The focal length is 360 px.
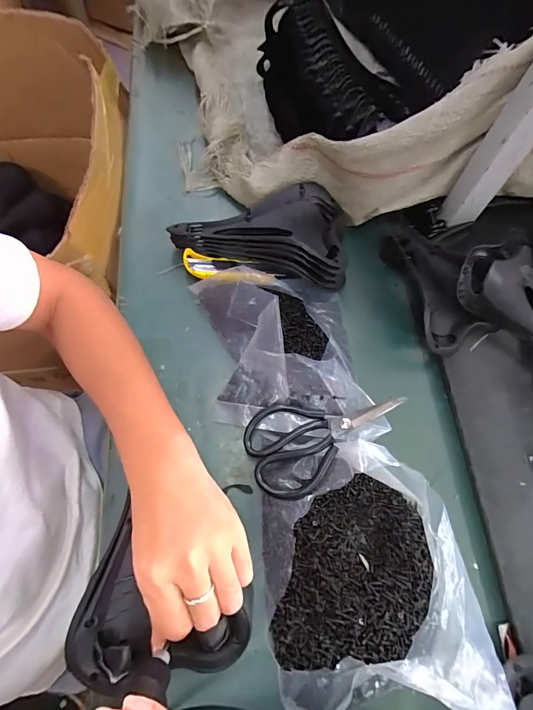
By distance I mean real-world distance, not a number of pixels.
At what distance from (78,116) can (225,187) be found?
48.0 cm

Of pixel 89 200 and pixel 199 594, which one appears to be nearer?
pixel 199 594

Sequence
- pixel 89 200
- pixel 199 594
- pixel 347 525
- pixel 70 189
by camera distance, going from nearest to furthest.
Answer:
1. pixel 199 594
2. pixel 347 525
3. pixel 89 200
4. pixel 70 189

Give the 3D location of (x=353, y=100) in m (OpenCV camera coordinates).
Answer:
(0.112, -0.330, 0.467)

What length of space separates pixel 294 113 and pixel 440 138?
271 mm

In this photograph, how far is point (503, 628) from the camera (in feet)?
1.24

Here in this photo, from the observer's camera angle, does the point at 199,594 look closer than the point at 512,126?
Yes

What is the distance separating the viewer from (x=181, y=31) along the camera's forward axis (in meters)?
0.69

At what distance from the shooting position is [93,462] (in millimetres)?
484

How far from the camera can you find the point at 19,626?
388 mm

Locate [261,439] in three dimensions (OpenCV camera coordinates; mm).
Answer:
(-6, 103, 441)

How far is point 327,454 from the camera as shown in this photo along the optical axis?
1.350 feet

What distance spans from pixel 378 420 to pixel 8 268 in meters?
0.40

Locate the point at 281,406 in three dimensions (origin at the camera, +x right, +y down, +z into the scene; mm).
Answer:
(19, 62, 438)

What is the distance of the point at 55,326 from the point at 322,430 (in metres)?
0.32

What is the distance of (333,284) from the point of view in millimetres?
500

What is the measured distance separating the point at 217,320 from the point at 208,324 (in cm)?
1.4

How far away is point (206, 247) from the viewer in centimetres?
52.2

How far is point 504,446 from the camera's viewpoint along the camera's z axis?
0.44m

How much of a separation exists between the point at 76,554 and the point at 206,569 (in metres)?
0.26

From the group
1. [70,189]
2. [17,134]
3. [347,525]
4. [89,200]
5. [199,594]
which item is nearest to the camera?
[199,594]

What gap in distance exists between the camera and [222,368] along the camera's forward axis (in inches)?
18.97

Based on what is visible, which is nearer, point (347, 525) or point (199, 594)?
point (199, 594)
